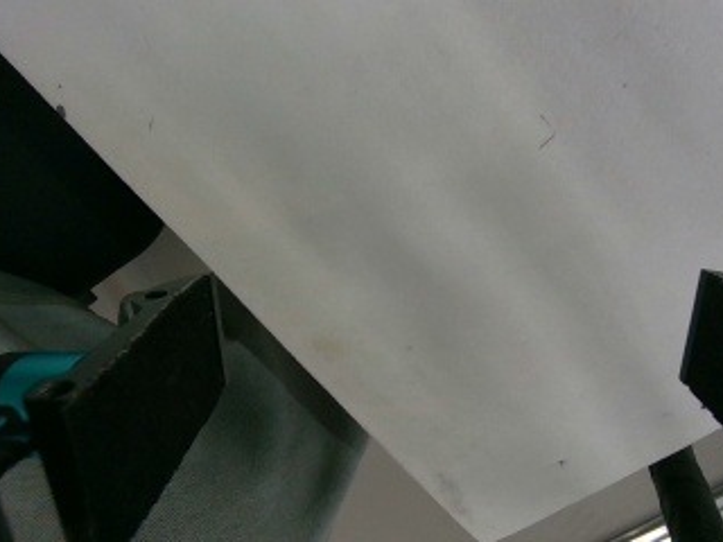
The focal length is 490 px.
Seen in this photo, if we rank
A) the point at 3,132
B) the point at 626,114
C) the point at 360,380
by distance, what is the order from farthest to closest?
the point at 3,132
the point at 360,380
the point at 626,114

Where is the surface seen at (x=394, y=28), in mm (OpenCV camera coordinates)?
(8, -60, 120)

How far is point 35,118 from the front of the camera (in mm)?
245

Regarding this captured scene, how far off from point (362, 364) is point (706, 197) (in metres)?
0.104

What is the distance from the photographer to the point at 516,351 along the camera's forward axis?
140 mm

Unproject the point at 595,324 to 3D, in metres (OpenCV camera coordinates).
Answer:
(0.066, 0.015, 0.134)

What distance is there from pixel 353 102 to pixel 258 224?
0.043 m

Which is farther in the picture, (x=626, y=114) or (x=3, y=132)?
(x=3, y=132)

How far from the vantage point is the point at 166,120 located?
136mm

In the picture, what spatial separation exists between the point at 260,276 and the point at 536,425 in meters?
0.094

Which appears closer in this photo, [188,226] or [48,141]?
[188,226]

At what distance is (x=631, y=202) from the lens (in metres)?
0.123

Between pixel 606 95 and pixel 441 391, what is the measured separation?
9.3 cm

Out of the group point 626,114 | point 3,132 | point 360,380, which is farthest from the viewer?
point 3,132

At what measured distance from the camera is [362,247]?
0.452 ft

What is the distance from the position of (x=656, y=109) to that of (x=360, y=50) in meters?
0.075

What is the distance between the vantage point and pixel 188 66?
13.0 cm

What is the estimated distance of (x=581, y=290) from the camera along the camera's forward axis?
0.432ft

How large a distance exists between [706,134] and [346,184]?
9.2 cm

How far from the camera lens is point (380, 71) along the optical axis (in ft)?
0.405

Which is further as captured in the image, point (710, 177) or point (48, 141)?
point (48, 141)

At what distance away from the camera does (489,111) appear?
0.122 meters

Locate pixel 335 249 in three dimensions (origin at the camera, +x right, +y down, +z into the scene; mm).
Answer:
(-7, -6, 139)
